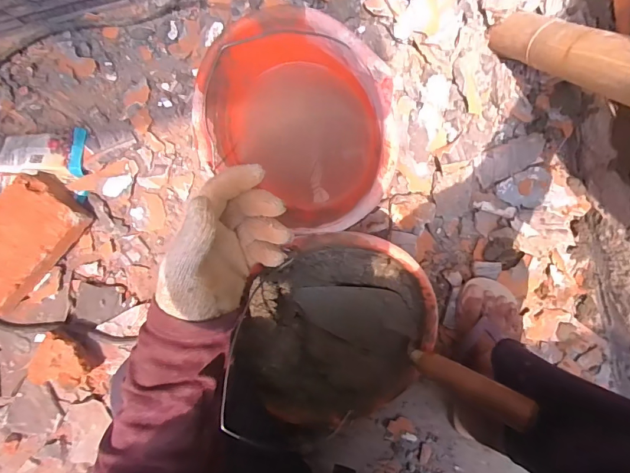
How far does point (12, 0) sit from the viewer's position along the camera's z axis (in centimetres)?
55.1

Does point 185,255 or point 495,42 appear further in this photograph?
point 495,42

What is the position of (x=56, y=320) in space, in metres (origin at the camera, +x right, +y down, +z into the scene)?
(-0.412, 0.135, 0.648)

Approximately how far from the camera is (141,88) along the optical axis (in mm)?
614

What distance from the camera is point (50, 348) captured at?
0.581m

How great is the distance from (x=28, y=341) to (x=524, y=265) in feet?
2.524

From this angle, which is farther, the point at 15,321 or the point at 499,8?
the point at 15,321

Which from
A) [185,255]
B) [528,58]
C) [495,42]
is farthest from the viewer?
[495,42]

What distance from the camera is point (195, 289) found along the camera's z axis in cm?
29.9

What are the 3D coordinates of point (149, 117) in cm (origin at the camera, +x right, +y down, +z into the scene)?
(-25.4, -18.3, 61.9)

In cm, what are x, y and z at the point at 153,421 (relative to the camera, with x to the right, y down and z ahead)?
(-12.8, 14.7, 31.9)

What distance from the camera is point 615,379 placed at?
1.956 ft

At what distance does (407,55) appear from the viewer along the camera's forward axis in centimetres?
58.6

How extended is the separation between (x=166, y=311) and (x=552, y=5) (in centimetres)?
61.2

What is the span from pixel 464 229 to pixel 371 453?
1.260ft

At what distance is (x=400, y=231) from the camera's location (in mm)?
592

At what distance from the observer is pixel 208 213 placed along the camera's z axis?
0.925 ft

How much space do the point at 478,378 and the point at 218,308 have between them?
10.37 inches

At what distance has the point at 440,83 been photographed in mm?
574

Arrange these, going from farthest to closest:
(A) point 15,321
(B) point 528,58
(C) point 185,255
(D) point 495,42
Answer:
(A) point 15,321
(D) point 495,42
(B) point 528,58
(C) point 185,255

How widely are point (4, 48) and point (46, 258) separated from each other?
1.126 ft

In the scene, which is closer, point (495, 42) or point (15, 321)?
point (495, 42)

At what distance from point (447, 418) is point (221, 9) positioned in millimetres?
727
